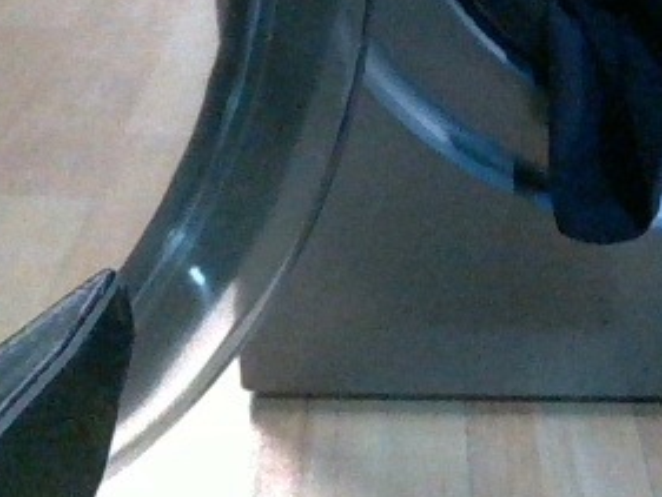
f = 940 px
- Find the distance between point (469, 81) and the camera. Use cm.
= 55.7
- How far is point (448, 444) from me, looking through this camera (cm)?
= 76.0
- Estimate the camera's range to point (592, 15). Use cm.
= 55.7
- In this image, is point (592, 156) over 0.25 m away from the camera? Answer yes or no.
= yes
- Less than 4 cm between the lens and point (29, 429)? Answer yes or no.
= no
